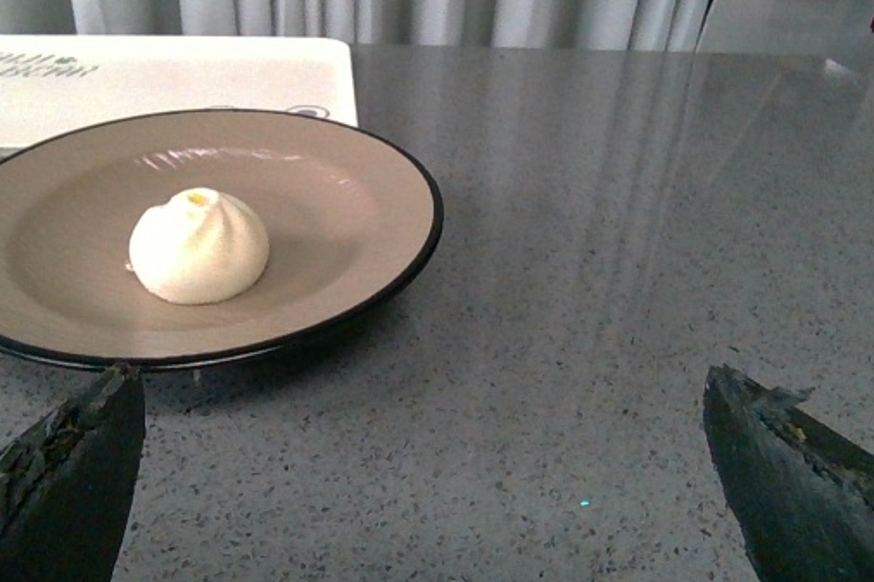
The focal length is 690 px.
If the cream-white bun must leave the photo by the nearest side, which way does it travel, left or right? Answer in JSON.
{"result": "left"}
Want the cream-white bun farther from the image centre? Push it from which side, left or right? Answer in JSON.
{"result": "right"}
